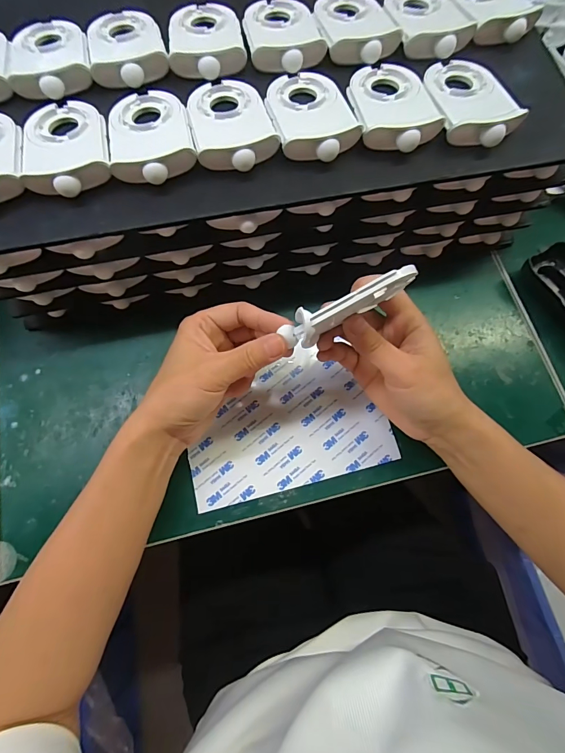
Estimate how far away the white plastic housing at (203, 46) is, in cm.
29.2
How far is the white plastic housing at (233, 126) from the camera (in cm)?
26.9
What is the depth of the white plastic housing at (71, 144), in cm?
26.3
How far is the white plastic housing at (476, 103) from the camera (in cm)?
27.9
